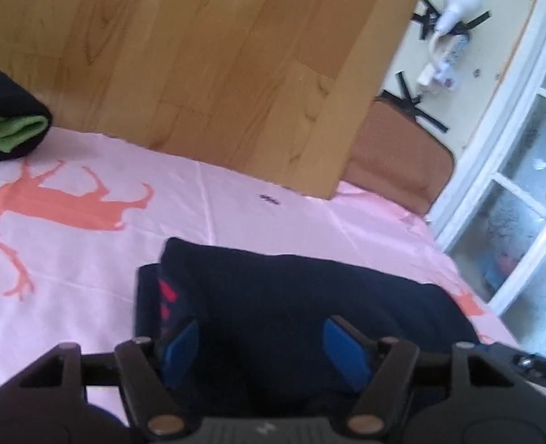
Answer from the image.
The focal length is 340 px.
Checking the spot at pixel <471, 306> against the spot at pixel <40, 335>, the farther from the camera turns out to be the spot at pixel <471, 306>.
Checking the spot at pixel <414, 159> against the spot at pixel <65, 176>, the farther from the camera turns out to be the spot at pixel <414, 159>.
Checking the spot at pixel <31, 333> against the spot at pixel <148, 229>, the farther from the camera turns out to be the spot at pixel <148, 229>.
The spot at pixel <141, 244> has a depth from the camera of 11.1 in.
In the real scene, the spot at pixel <471, 306> and the spot at pixel <141, 244> are separated by 22.0 in, point to point.
